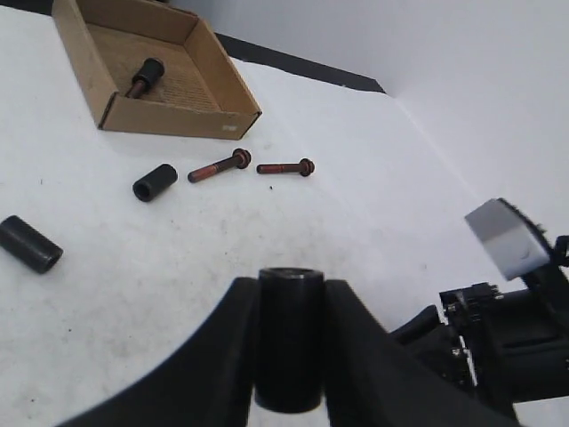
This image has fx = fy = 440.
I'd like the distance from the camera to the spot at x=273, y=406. 10.6cm
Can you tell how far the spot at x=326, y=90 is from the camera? 69.4cm
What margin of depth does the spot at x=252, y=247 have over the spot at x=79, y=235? 8.2cm
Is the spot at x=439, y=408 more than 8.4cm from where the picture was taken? no
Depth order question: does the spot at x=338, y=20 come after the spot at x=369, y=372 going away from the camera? yes
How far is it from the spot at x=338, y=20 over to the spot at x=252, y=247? 73.9cm
